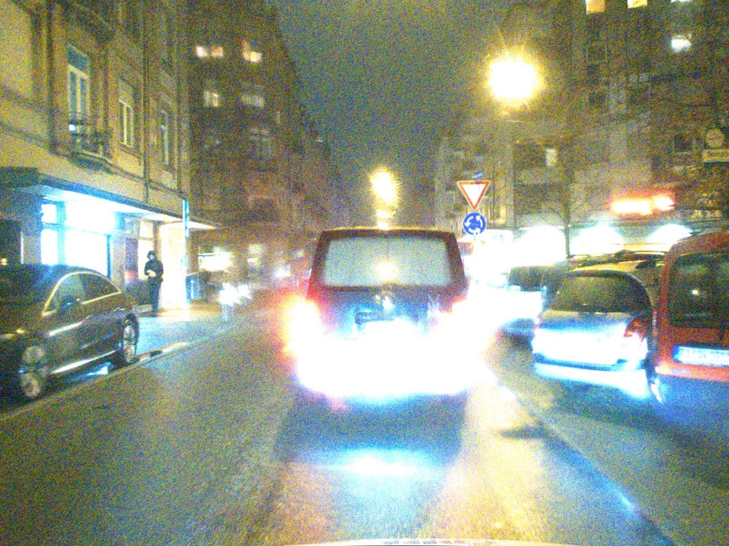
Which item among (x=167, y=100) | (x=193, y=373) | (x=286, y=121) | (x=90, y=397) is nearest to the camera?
(x=90, y=397)

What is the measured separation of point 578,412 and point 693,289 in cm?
275

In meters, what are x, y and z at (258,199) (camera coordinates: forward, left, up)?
(52.53, 7.51, 4.96)

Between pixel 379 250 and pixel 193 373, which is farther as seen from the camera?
pixel 193 373

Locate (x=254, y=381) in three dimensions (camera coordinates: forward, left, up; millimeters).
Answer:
(10176, 1499, -1425)

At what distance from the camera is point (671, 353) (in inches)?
227

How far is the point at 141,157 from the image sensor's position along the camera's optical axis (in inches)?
971

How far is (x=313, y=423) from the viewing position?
7.50 meters

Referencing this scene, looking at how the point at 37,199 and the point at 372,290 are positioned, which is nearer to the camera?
the point at 372,290

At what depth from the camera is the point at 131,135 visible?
973 inches

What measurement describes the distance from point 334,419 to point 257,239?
46767 millimetres

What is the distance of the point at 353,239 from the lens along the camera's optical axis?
24.8ft

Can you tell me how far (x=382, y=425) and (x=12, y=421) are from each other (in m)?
3.72

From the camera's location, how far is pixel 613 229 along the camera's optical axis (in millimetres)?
42807

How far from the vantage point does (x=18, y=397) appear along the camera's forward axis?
8215 millimetres

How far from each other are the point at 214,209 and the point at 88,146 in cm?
3148

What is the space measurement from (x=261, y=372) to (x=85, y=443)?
427cm

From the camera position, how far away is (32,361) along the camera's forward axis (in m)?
8.33

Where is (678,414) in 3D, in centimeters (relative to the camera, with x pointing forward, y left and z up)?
(568, -247, -106)

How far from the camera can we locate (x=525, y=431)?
23.8 feet

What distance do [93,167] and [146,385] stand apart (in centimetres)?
1214

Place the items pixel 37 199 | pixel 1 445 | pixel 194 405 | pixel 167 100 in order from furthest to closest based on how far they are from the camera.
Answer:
pixel 167 100 → pixel 37 199 → pixel 194 405 → pixel 1 445

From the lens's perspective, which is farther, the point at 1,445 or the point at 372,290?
the point at 372,290
